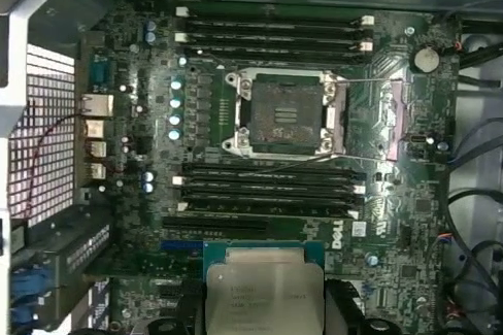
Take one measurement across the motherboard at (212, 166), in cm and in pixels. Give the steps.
Real size ≈ 29.7 cm
Endpoints: (86, 163), (439, 174)
Size in the image = √((439 − 86)² + (174 − 163)²) = 353 px
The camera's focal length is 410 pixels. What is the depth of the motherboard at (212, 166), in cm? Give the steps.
Depth = focal length × real size ÷ size in the image = 410 × 29.7 ÷ 353 = 34.5 cm
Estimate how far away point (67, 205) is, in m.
0.30
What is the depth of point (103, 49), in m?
0.34
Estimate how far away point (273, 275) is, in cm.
14.4
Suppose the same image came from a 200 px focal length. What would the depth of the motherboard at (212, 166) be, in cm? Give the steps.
Depth = focal length × real size ÷ size in the image = 200 × 29.7 ÷ 353 = 16.8 cm
